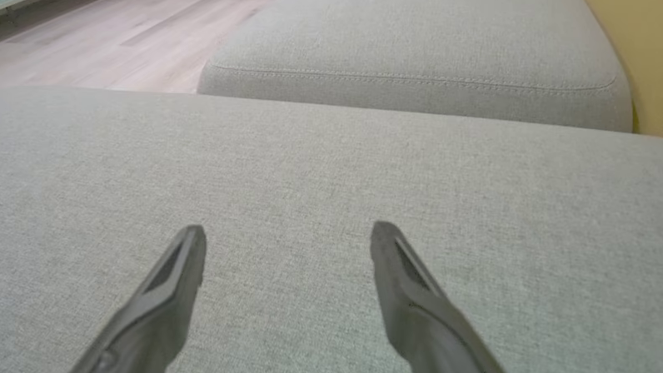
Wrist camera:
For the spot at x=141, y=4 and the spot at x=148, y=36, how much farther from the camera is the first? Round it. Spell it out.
fifty centimetres
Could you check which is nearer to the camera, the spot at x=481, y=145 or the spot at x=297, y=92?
the spot at x=481, y=145
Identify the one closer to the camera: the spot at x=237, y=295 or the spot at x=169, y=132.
the spot at x=237, y=295
